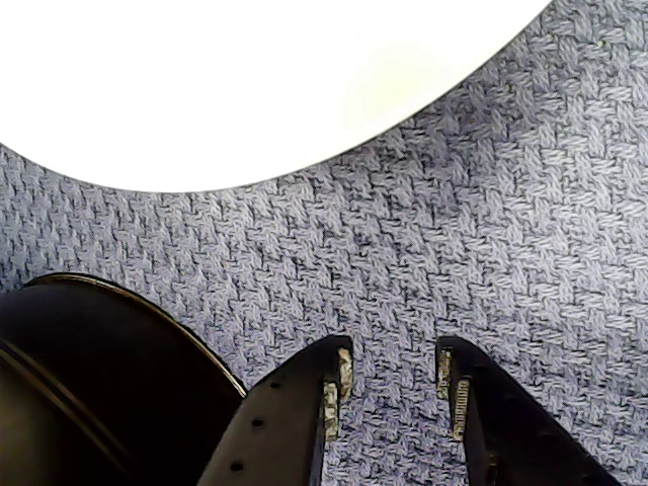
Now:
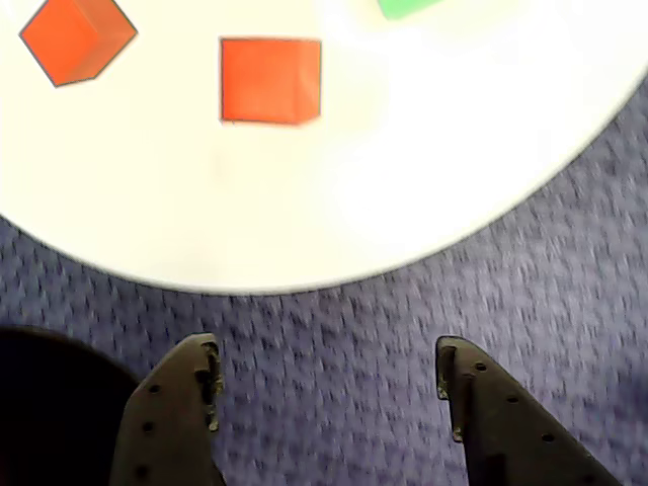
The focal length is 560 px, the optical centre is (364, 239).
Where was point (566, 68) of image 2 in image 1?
out of view
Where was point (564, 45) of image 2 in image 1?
out of view
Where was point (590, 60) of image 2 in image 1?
out of view
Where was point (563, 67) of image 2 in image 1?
out of view
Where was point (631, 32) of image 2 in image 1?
out of view
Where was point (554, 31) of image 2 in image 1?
out of view
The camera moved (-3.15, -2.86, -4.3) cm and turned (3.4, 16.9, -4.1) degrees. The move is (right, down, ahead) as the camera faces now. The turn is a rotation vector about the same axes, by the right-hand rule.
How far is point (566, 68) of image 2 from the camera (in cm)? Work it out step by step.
In image 1: out of view, so can't triangulate
Estimated depth ~ 13.8 cm
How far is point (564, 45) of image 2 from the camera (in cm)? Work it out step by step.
In image 1: out of view, so can't triangulate
Estimated depth ~ 13.6 cm
